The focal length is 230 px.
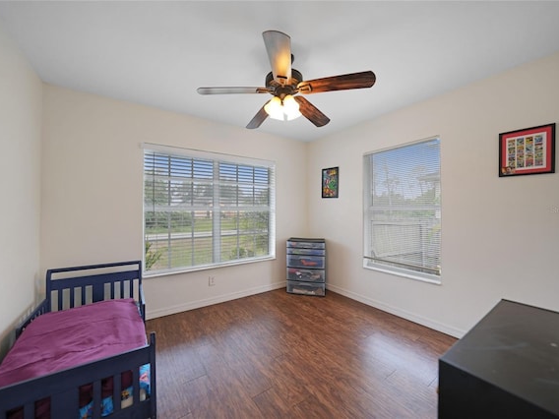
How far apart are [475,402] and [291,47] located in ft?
6.52

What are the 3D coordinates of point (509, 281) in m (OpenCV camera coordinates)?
(1.93, 0.61, 2.02)

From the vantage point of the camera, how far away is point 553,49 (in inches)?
70.1

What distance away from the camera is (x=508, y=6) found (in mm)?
1407

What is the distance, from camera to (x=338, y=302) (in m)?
3.10

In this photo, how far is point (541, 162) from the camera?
6.17 feet

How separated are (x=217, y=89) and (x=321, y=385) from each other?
2.25 meters

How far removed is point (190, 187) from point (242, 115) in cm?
112

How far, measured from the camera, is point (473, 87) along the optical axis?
2185mm

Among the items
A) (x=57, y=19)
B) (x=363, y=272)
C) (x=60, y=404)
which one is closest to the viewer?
(x=60, y=404)

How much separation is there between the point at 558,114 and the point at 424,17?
1.35m

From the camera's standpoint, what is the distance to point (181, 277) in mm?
2743

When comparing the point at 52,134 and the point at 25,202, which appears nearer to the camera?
the point at 25,202

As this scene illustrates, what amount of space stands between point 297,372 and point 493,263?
1.94m

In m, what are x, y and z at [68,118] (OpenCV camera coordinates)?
(-2.05, -0.88, 2.12)

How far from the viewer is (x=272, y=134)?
3.50 meters

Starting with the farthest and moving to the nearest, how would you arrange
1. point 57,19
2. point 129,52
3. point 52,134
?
point 52,134 > point 129,52 > point 57,19

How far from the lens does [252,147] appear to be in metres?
3.32

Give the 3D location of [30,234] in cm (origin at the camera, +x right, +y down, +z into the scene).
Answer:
(-203, 20, 177)

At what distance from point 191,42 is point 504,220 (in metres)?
2.90

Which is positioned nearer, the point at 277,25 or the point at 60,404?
the point at 60,404

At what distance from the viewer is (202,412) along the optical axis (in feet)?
4.59
